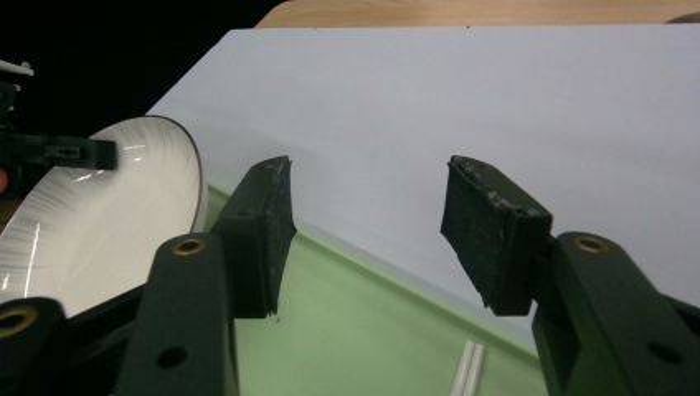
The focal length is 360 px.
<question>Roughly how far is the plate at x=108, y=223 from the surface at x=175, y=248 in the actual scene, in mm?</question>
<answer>240mm.</answer>
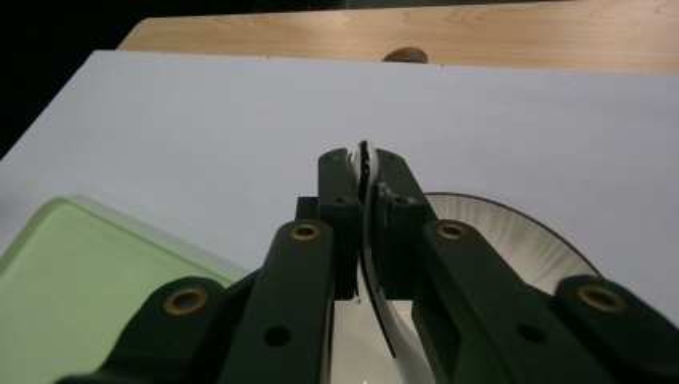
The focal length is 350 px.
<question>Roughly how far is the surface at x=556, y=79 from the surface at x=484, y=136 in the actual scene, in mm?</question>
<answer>69mm.</answer>
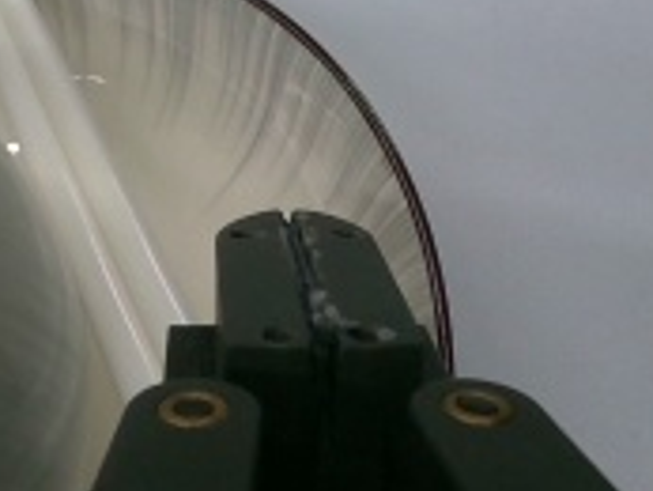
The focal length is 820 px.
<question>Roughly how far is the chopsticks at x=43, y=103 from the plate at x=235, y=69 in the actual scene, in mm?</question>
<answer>41mm.</answer>
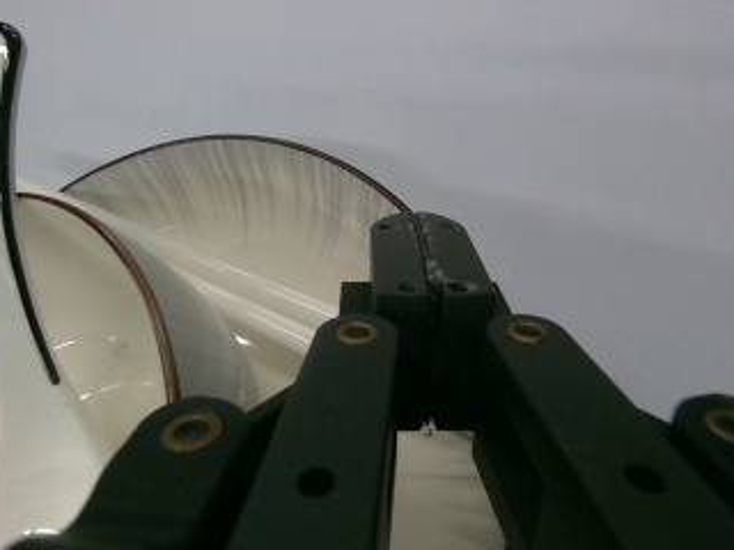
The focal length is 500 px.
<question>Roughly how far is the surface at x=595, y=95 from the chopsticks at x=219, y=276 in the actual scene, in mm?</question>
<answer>131mm.</answer>
